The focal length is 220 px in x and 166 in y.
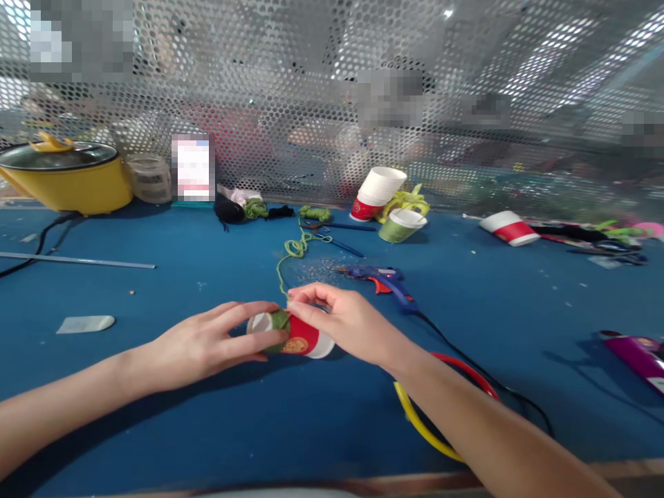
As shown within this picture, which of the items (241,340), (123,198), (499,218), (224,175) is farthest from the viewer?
(499,218)

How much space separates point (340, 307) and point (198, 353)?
13.1 cm

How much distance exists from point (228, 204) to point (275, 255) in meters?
0.172

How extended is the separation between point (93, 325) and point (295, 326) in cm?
24.9

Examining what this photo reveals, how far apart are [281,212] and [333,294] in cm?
34.6

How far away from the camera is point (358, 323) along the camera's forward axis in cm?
19.9

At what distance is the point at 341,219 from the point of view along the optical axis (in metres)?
0.552

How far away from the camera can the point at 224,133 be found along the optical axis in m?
0.383

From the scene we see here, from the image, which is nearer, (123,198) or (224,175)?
(123,198)

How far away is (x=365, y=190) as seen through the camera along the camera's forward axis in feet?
1.645

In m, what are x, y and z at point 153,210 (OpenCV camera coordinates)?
(-0.371, -0.108, 0.391)

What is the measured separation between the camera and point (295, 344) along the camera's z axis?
22.3 centimetres

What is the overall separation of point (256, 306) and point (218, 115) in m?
0.441

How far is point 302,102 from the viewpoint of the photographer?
0.365 m

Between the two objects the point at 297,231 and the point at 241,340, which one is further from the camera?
the point at 297,231

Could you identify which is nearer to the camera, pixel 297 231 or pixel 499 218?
pixel 297 231

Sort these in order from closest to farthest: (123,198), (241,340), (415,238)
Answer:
(241,340) < (123,198) < (415,238)

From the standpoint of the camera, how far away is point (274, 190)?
0.531 meters

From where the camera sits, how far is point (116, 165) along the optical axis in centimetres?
31.0

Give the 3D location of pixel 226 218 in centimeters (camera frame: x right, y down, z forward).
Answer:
(-21.4, -8.4, 41.6)

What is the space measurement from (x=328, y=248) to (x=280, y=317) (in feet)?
0.819

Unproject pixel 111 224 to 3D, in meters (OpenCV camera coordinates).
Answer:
(-0.412, -0.061, 0.331)

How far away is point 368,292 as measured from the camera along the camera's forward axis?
0.394 m
